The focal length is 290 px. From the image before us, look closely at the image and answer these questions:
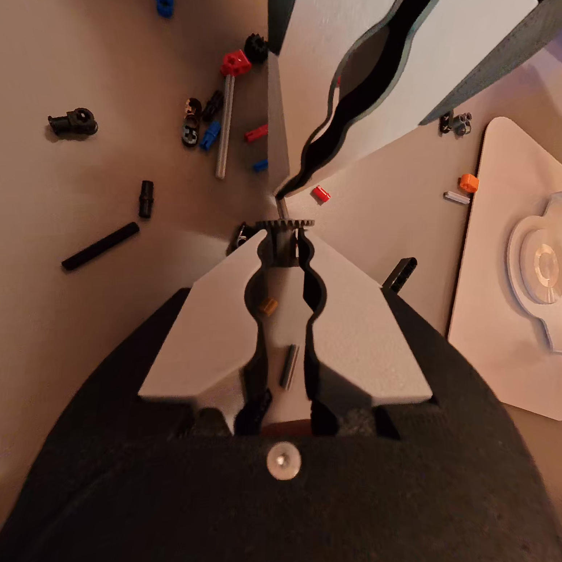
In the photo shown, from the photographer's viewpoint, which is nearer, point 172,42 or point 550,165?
point 172,42

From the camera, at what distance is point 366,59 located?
11.0 cm

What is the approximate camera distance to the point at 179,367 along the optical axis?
71 mm

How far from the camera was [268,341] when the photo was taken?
153mm

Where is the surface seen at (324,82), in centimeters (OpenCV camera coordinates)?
(1.4, -6.3, 8.7)

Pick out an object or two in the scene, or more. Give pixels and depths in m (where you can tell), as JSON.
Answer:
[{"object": "grey axle", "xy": [227, 114], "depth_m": 0.141}, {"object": "black axle", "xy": [100, 246], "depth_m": 0.120}, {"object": "clear stand", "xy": [541, 269]}, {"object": "grey toothed gear", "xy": [284, 223], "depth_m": 0.139}]

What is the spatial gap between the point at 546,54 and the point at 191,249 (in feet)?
1.30

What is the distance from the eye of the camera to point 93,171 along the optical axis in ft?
0.41

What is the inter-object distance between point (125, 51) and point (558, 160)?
370 mm

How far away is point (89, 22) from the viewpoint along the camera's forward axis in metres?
0.12

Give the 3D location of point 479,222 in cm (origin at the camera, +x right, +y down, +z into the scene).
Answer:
(15.1, -4.5, 21.6)

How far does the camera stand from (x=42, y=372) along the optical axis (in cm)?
11.7

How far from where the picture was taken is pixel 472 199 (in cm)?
21.9

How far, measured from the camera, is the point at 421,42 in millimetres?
78

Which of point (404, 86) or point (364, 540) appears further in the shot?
point (404, 86)

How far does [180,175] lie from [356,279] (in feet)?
0.32

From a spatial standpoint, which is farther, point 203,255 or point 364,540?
point 203,255

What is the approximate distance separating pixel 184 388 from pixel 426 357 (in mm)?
58
